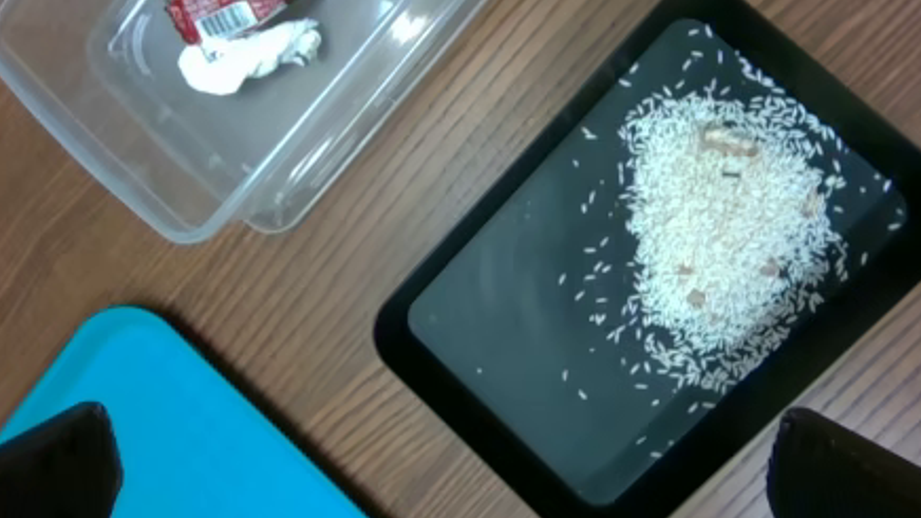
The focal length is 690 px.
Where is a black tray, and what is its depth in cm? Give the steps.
Position in the image: (491, 341)
Opposite edges: (482, 455), (844, 88)
Apparent size = √((844 − 482)² + (455 − 88)²) = 515 px
Real size ≈ 29.2 cm
Depth = focal length × real size ÷ apparent size = 690 × 29.2 ÷ 515 = 39.1 cm
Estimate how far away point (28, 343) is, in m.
0.482
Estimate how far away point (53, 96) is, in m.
0.361
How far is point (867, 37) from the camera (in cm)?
37.2
